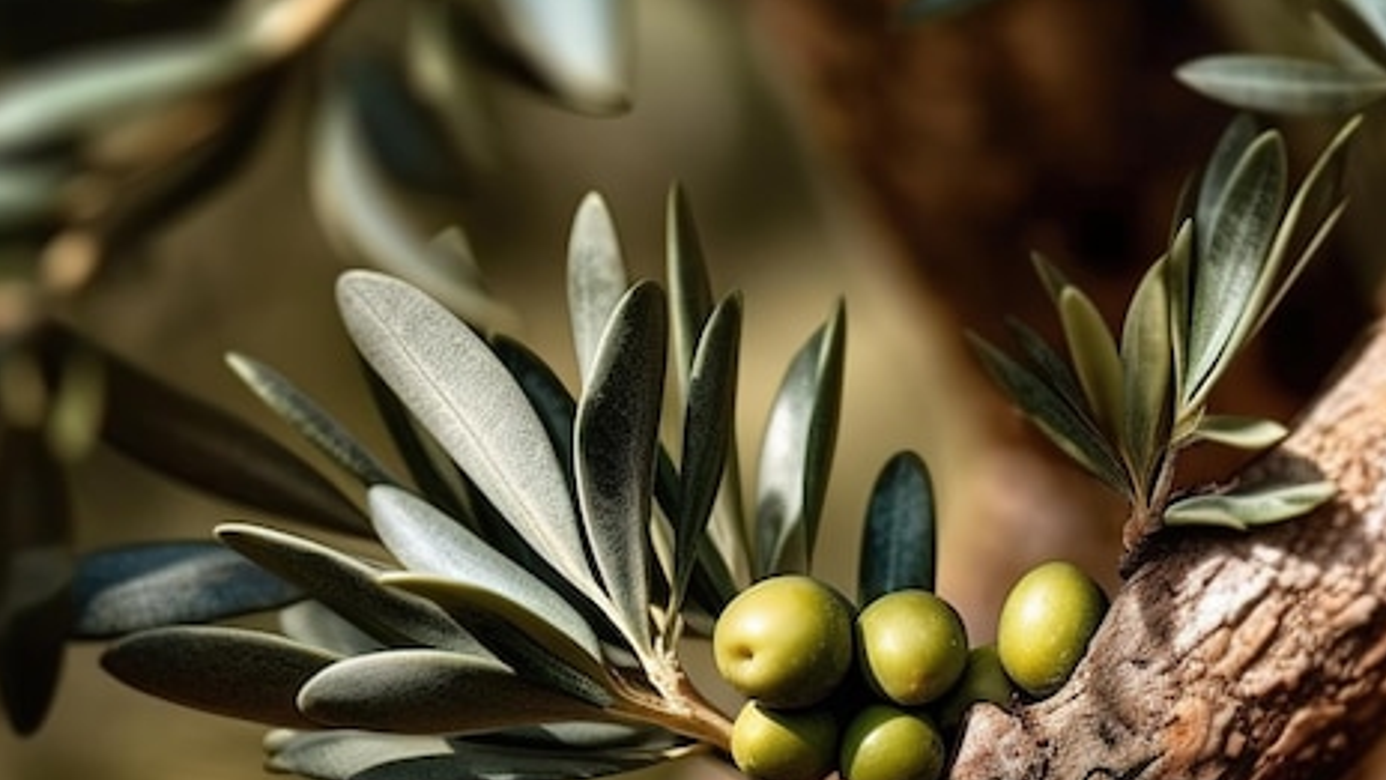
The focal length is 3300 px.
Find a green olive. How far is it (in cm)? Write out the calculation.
Position in the image: (784, 641)
Opposite edges: (715, 658), (852, 623)
Span in the image = √((852 − 715)² + (658 − 623)²) = 141 px
Physical span ≈ 1.8 cm
Distance = focal length × physical span ÷ span in the image = 3300 × 1.8 ÷ 141 = 42.1 cm
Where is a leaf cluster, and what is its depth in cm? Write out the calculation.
Position in the image: (506, 536)
Opposite edges: (135, 685), (840, 404)
Span in the image = √((840 − 135)² + (685 − 404)²) = 759 px
Physical span ≈ 10.0 cm
Distance = focal length × physical span ÷ span in the image = 3300 × 10.0 ÷ 759 = 43.5 cm
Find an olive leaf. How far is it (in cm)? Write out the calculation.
Position in the image: (799, 452)
Opposite edges: (772, 572), (837, 303)
Span in the image = √((837 − 772)² + (572 − 303)²) = 277 px
Physical span ≈ 3.8 cm
Distance = focal length × physical span ÷ span in the image = 3300 × 3.8 ÷ 277 = 45.3 cm
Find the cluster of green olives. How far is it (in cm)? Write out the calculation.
Position in the image: (885, 673)
Opposite edges: (739, 712), (1100, 623)
Span in the image = √((1100 − 739)² + (712 − 623)²) = 372 px
Physical span ≈ 4.8 cm
Distance = focal length × physical span ÷ span in the image = 3300 × 4.8 ÷ 372 = 42.6 cm
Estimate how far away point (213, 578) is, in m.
0.468
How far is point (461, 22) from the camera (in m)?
0.642
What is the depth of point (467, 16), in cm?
64.4
